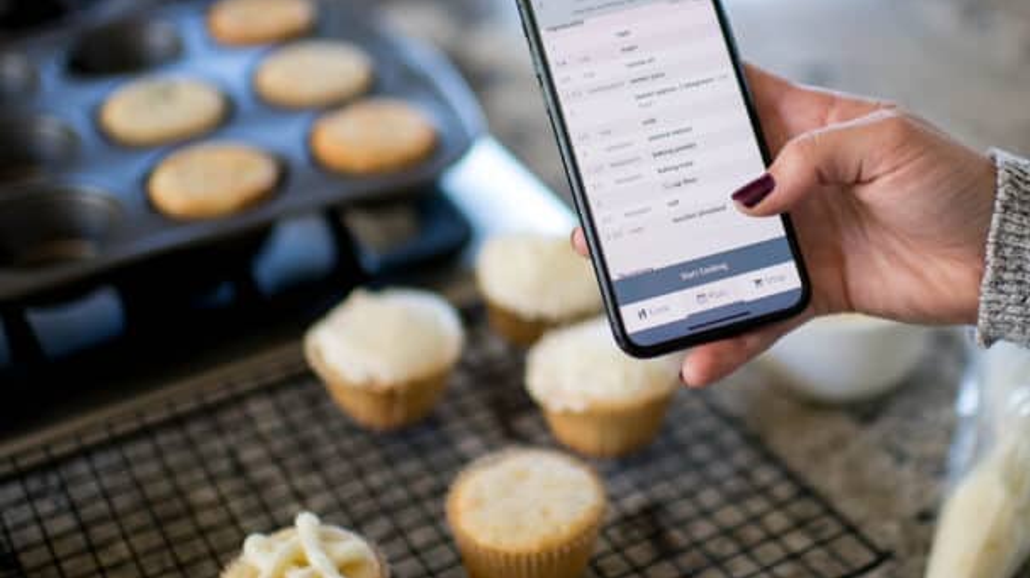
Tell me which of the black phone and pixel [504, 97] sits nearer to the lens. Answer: the black phone
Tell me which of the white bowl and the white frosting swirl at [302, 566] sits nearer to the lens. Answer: the white frosting swirl
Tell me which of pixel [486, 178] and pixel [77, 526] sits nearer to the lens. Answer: pixel [77, 526]
